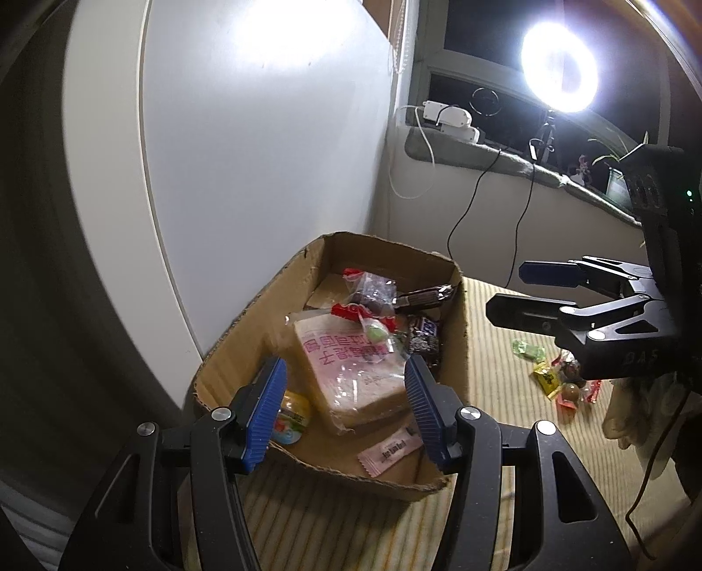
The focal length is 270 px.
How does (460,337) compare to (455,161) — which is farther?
(455,161)

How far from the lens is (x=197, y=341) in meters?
0.15

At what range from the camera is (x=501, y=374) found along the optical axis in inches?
9.71

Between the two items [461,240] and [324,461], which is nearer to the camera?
[324,461]

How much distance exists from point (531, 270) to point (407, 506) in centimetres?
20.2

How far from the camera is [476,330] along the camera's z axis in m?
0.30

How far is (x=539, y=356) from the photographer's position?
262mm

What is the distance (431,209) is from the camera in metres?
0.62

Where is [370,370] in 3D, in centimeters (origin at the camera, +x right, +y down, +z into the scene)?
(1.9, 5.8, 19.2)

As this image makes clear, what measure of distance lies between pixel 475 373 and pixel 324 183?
27.3 cm

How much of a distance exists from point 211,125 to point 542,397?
14.53 inches

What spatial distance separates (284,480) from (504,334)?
293mm

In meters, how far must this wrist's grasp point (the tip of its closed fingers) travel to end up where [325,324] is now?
0.10

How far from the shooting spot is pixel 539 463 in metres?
0.05

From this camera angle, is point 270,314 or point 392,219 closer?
point 270,314

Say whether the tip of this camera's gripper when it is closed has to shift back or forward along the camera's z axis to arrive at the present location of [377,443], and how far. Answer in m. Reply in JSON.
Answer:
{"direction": "forward", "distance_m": 0.048}

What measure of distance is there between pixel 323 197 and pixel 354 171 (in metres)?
0.14

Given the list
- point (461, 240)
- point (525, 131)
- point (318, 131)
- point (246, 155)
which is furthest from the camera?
point (525, 131)

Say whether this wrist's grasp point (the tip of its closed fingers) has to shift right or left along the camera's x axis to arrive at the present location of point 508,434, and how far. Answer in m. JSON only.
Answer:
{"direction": "right", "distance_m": 0.052}

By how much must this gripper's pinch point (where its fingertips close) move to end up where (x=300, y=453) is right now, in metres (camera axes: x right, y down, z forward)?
(-0.032, 0.084, 0.040)

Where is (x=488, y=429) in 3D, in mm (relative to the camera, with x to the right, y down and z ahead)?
(43, 41, 65)

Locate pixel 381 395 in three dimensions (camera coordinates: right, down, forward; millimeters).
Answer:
(25, 73, 179)

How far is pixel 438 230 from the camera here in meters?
0.65

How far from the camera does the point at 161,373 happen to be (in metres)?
0.12

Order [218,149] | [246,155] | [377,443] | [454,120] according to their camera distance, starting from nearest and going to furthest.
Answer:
[218,149] < [246,155] < [377,443] < [454,120]

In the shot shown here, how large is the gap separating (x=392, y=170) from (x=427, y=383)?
620 millimetres

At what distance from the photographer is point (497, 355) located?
10.54 inches
